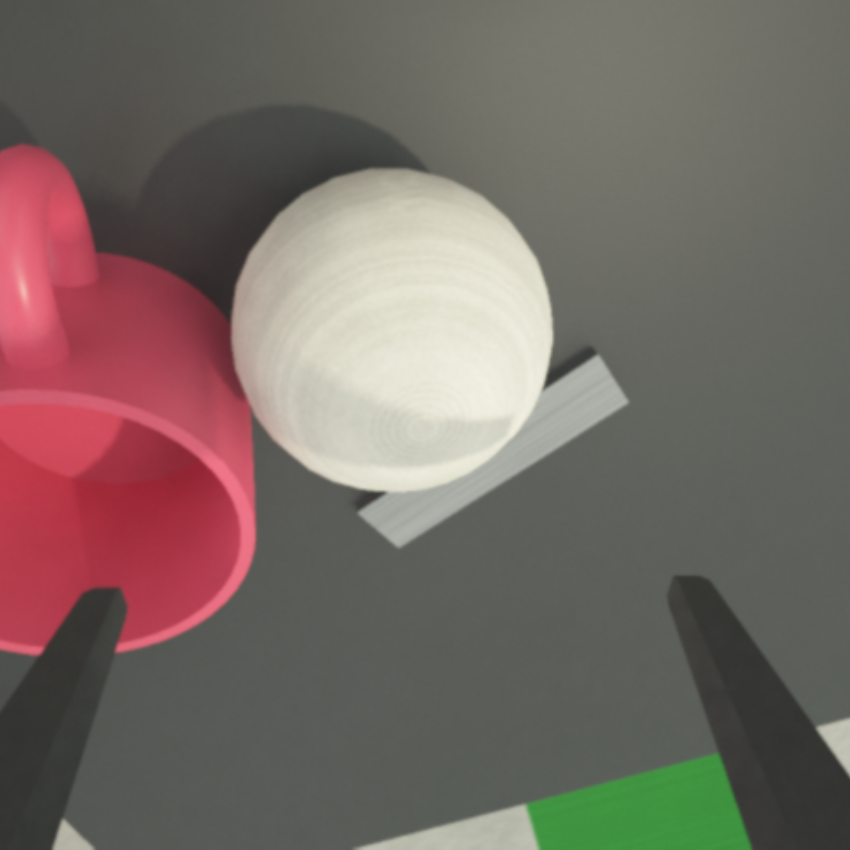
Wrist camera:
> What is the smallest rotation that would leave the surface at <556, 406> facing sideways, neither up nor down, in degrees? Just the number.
90
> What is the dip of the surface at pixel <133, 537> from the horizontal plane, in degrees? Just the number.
89
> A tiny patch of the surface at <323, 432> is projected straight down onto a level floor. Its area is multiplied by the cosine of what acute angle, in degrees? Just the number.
35
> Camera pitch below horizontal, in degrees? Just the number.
51
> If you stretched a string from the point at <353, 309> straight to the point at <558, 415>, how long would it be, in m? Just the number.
0.109
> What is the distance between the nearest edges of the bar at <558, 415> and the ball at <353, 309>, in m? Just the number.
0.034
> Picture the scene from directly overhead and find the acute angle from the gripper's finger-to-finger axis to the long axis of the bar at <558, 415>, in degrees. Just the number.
35
